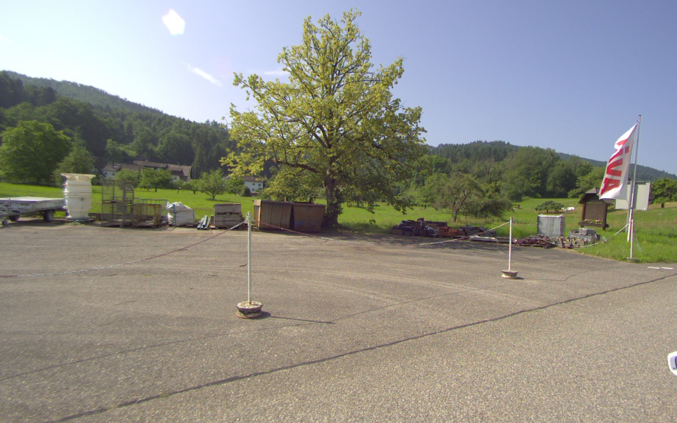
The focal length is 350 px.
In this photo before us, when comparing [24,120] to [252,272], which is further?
[24,120]

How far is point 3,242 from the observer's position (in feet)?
30.8

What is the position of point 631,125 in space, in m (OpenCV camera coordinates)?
(13.27, -3.74, 15.98)

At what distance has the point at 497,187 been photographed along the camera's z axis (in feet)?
235

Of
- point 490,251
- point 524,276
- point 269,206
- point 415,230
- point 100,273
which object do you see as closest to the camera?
point 100,273

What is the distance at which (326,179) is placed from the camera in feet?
62.6

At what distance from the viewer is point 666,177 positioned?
71.1 metres

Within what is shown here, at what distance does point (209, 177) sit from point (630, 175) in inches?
2582

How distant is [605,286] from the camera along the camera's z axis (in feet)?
23.9

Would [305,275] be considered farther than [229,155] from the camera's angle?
No

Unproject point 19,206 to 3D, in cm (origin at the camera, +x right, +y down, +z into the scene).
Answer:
(-1242, -20, 1393)

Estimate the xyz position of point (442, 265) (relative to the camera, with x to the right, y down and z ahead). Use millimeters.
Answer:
(2657, 1339, 9042)

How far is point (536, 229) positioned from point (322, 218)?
35.1 ft

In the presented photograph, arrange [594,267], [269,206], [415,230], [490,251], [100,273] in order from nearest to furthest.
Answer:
[100,273] < [594,267] < [490,251] < [269,206] < [415,230]

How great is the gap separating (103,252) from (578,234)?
58.8 feet

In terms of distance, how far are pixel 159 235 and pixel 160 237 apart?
2.13ft

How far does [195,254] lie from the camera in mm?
9191

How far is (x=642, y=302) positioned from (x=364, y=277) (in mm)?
4849

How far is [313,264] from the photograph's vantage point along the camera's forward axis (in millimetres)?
8523

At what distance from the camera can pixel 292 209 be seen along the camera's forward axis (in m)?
16.3

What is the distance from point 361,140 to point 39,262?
50.4 ft

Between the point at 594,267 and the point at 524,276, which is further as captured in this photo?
the point at 594,267

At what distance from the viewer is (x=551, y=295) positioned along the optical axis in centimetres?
637
